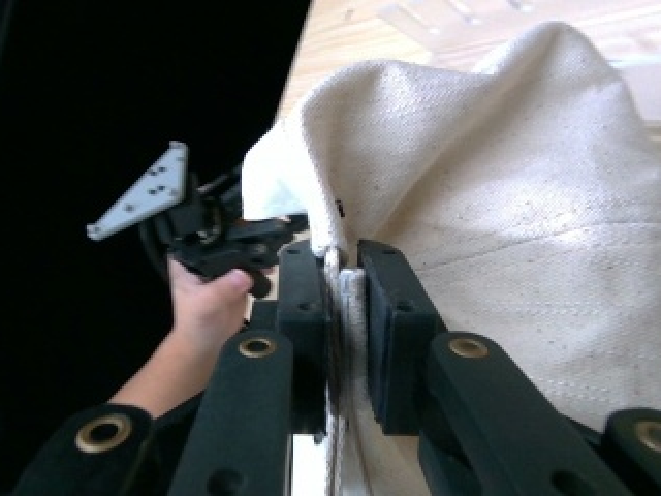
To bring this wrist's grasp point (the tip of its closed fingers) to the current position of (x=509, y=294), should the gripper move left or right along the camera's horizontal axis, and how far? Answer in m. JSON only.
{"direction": "right", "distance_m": 0.060}

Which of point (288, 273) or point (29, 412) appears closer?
point (288, 273)

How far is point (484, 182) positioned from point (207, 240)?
0.732 feet

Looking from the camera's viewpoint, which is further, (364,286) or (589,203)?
(589,203)

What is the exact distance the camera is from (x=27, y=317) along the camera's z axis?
3.533 feet

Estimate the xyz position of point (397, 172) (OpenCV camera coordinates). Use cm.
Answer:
(2.2, -2.5, 14.8)

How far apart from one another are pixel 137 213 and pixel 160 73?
974 millimetres

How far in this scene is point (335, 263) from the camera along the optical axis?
10.3cm

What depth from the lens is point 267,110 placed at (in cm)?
129.0

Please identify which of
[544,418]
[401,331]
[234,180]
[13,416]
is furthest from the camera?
[13,416]

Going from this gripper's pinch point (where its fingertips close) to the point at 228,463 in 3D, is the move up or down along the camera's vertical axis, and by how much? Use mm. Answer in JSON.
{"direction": "down", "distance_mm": 18}

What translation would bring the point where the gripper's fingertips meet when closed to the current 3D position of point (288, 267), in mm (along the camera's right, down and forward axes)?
(-10, -2, -13)

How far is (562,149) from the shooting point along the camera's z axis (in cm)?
16.1

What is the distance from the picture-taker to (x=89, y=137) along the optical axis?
3.498 feet

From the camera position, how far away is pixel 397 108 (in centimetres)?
14.2

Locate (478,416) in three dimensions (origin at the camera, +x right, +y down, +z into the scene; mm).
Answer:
(19, 22, 59)

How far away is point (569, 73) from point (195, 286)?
280 millimetres

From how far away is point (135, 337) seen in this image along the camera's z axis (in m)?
1.230

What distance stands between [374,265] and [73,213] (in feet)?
3.919

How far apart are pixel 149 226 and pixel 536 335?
0.849ft

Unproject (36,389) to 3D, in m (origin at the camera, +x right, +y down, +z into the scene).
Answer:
(-0.772, 0.371, 1.118)

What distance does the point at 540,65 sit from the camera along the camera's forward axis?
0.168 meters

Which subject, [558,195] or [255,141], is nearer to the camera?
[558,195]

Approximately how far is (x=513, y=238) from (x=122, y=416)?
0.140 m

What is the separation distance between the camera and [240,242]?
32.8 cm

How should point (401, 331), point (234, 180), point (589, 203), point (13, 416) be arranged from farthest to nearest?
1. point (13, 416)
2. point (234, 180)
3. point (589, 203)
4. point (401, 331)

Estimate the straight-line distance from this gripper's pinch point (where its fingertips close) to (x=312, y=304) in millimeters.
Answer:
30
